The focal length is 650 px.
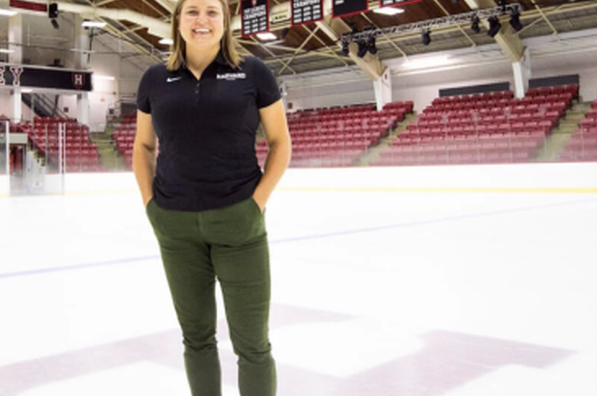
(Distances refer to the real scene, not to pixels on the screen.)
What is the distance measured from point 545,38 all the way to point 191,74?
26.5m

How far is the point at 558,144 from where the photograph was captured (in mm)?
17221

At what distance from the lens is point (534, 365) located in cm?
313

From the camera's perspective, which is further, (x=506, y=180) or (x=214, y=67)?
(x=506, y=180)

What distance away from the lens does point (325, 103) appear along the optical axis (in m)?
32.4

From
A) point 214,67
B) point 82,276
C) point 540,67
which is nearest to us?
point 214,67

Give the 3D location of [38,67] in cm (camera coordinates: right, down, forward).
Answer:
(-1192, -595, 2802)

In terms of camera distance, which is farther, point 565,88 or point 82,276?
point 565,88

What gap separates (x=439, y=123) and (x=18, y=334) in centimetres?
1822

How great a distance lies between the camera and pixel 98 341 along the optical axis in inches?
136

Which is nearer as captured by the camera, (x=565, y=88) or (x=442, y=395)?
(x=442, y=395)

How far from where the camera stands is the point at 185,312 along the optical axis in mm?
2032

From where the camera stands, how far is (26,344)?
3.37 m

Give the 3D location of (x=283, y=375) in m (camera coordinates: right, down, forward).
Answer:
(-0.08, 0.78, 2.95)

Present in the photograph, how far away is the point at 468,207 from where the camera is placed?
12.7m

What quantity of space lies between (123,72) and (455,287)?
3146cm

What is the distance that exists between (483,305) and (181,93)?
3.00m

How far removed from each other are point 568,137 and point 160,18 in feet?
61.3

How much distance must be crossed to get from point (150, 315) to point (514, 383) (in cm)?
216

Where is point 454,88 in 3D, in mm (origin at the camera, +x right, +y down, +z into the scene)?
(6588, -4761, 28544)

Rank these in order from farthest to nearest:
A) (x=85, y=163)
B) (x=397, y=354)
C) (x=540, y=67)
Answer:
1. (x=540, y=67)
2. (x=85, y=163)
3. (x=397, y=354)

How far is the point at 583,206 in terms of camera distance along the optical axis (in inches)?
487

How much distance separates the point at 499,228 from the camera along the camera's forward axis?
352 inches
